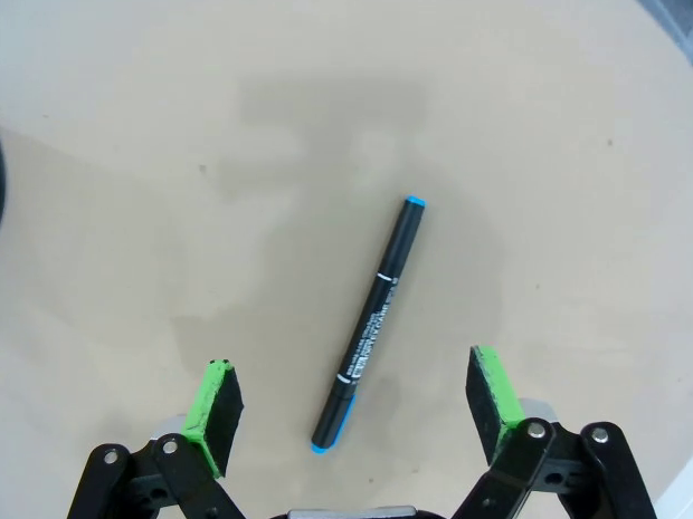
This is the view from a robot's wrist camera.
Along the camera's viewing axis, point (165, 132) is 15.5 cm out.
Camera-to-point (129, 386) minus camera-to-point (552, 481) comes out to 9.6 cm.
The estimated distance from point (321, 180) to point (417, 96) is 5.5 cm.
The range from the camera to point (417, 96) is 16.1 cm.
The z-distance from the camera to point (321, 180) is 16.6 cm.
